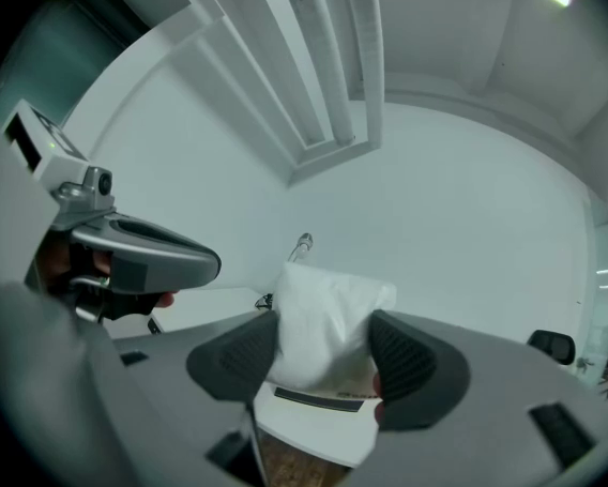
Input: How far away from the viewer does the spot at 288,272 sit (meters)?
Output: 0.111 meters
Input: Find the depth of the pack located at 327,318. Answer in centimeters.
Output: 9.6 centimeters
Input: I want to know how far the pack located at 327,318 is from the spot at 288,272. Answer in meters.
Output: 0.039 meters
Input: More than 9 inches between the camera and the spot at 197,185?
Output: Yes
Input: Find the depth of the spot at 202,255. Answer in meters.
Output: 0.110 meters
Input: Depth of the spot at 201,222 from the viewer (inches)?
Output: 25.3 inches
